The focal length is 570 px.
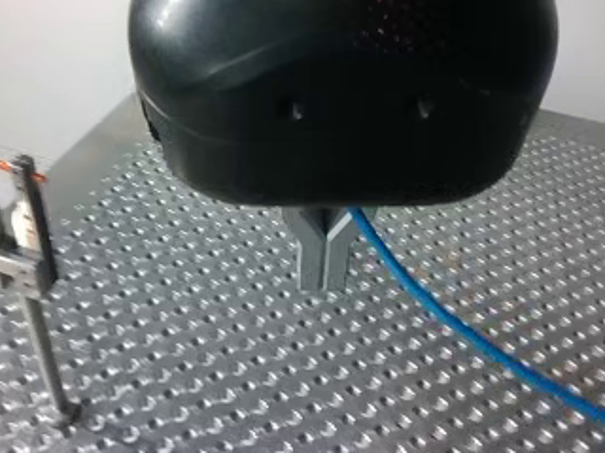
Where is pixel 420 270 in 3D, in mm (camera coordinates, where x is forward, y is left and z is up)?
(435, -88, -33)

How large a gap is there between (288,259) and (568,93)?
87.3 cm

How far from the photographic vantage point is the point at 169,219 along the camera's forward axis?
44.2cm

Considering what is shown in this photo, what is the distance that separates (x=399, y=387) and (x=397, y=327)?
52 millimetres

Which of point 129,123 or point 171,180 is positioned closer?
point 171,180

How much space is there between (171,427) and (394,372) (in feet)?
0.459

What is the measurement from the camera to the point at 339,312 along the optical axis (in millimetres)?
396

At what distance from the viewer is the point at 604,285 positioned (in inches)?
17.57

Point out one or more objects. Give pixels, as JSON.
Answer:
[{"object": "blue cable", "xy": [458, 331]}, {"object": "clip", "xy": [2, 212]}]

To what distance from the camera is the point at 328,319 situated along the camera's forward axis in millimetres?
388

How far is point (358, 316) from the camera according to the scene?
0.391 metres

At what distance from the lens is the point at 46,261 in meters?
0.226

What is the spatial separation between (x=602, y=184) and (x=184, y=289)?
40.9 cm

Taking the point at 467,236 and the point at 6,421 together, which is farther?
the point at 467,236

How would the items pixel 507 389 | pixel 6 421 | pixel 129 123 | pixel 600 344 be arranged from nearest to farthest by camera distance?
pixel 6 421 → pixel 507 389 → pixel 600 344 → pixel 129 123

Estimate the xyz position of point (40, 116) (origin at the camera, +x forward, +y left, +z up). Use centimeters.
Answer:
(147.8, 68.0, 28.7)

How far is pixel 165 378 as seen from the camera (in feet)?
1.103

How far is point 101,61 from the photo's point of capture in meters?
1.321
